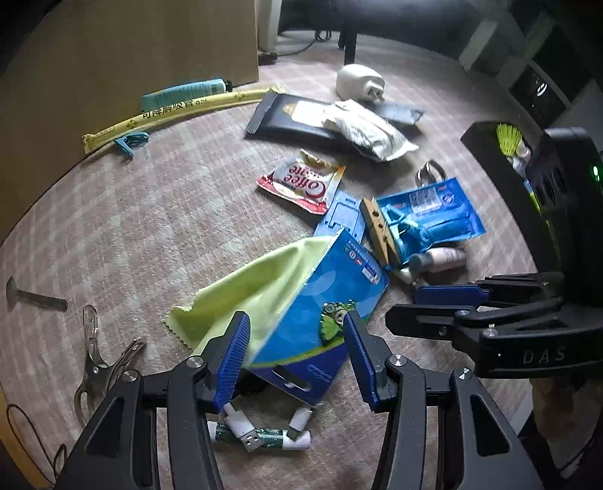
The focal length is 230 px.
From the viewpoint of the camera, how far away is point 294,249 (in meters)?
0.144

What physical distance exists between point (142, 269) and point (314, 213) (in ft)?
0.469

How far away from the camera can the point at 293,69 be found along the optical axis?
26.5 centimetres

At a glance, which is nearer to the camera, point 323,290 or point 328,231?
point 323,290

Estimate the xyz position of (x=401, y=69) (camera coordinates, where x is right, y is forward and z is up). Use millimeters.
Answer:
(228, 342, 407)

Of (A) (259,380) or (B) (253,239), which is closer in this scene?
(A) (259,380)

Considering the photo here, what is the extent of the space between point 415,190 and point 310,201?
0.326 ft

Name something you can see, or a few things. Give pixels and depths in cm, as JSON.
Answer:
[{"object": "blue cartoon-printed card package", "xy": [320, 301], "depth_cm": 13.8}, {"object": "lime-green cloth", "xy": [256, 286], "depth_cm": 13.7}, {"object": "checked mat", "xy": [150, 225], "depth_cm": 16.3}]

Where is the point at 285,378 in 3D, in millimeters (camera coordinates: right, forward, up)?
(-7, 120, -70)

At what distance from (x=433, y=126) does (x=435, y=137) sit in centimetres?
3.0

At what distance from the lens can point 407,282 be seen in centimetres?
17.3

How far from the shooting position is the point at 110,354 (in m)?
0.124

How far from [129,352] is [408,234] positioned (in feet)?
0.763

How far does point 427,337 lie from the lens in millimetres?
102

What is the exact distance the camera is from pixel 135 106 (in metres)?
0.175

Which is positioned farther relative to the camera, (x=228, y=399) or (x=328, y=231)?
(x=328, y=231)

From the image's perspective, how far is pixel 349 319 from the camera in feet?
0.360

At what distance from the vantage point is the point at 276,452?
121 mm
